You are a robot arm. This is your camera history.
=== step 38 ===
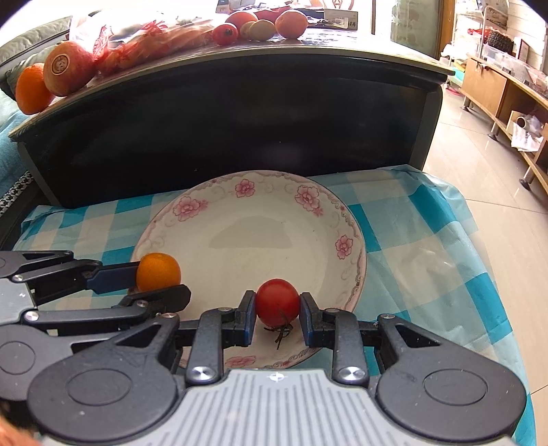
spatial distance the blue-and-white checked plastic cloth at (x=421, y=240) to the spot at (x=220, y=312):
18.7 centimeters.
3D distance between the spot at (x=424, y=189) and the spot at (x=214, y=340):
24.6 centimeters.
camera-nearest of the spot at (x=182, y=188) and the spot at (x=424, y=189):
The spot at (x=424, y=189).
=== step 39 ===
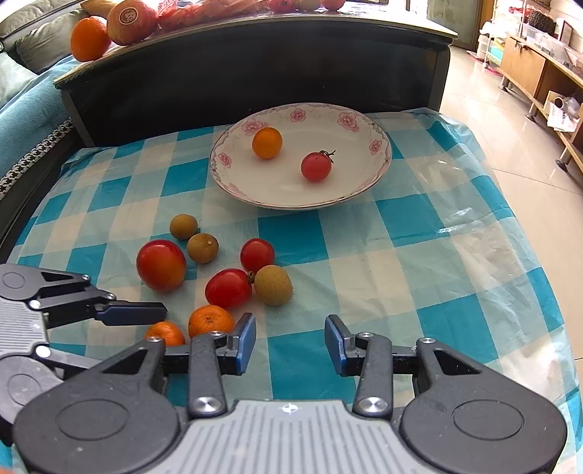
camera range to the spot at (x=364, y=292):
20.6 centimeters.
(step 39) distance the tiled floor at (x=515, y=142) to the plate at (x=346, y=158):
103.9 centimeters.
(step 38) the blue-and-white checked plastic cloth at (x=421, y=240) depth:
20.3 centimeters.
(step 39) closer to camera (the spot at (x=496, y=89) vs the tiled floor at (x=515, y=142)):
The tiled floor at (x=515, y=142).
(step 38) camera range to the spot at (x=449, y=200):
21.3 centimeters.
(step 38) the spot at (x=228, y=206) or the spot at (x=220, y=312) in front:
The spot at (x=220, y=312).
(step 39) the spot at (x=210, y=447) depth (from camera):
4.0 centimeters.
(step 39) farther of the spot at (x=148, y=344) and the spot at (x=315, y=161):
The spot at (x=315, y=161).
